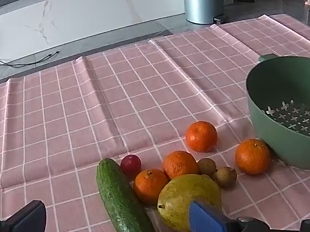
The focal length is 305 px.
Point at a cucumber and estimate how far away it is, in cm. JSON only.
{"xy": [126, 210], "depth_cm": 31.5}
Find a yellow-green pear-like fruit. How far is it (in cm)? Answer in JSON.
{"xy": [180, 195], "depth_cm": 29.0}
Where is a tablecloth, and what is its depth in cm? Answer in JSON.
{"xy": [34, 126], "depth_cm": 51.7}
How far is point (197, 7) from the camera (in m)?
1.648
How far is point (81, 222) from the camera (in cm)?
35.5
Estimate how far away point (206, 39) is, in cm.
66.1
